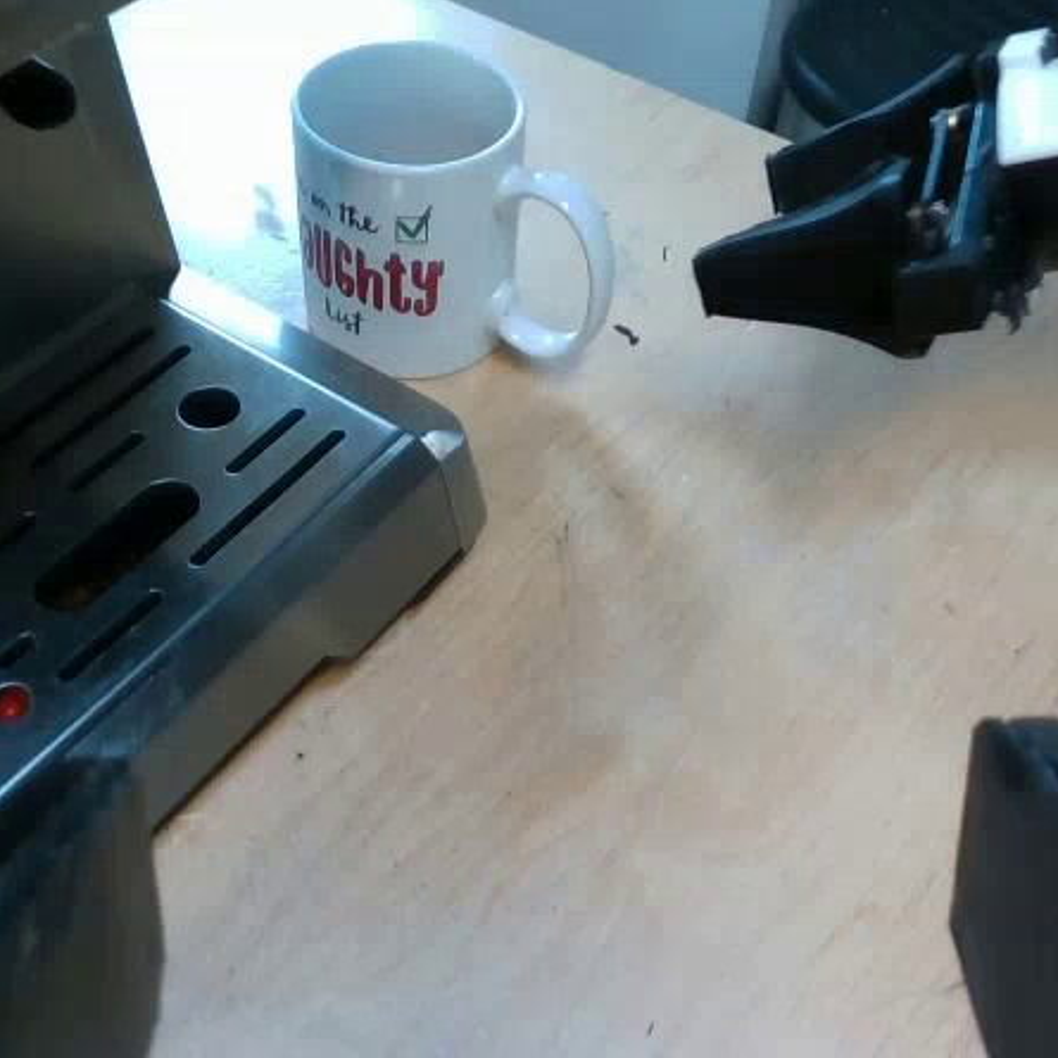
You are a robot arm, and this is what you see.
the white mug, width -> 103 millimeters
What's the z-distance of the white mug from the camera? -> 475 millimeters
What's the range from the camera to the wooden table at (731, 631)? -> 469 millimeters
